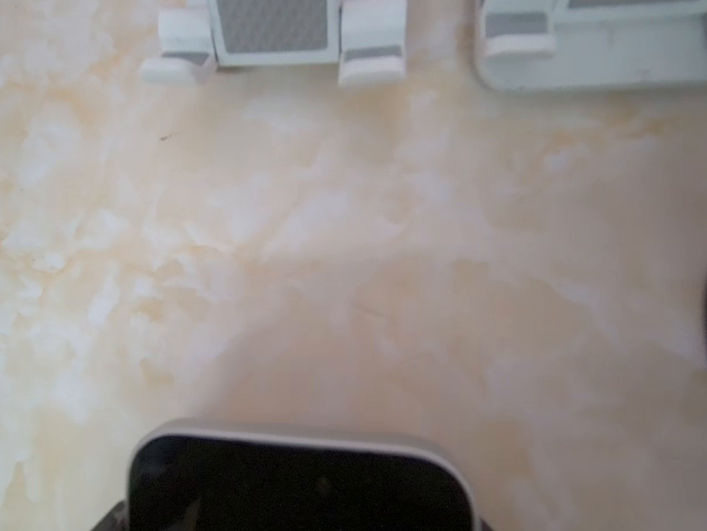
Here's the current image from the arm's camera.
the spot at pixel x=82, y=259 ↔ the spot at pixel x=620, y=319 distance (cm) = 15.2
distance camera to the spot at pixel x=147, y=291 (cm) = 11.2
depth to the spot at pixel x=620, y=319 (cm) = 10.9
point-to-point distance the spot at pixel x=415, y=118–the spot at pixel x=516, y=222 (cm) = 3.8
